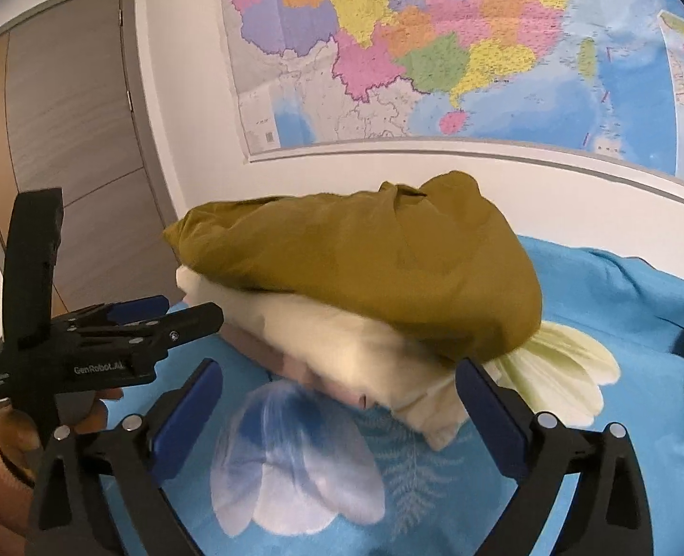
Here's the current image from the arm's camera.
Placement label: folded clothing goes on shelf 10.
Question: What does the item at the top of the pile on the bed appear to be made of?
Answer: Soft fabric

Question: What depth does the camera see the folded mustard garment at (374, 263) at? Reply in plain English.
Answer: The camera depth at the folded mustard garment at (374, 263) is 7.3 inches.

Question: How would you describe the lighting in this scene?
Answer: Bright and fairly even

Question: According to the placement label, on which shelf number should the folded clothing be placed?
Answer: Shelf 10

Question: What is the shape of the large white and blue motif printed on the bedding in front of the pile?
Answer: It is shaped like a flower with broad, rounded petals.

